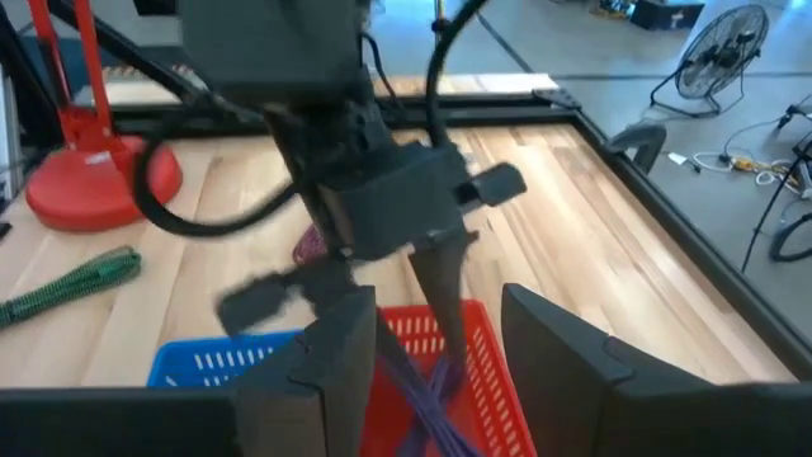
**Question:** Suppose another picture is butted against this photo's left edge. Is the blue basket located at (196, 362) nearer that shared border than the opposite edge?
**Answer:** yes

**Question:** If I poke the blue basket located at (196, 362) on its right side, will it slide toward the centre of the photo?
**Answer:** no

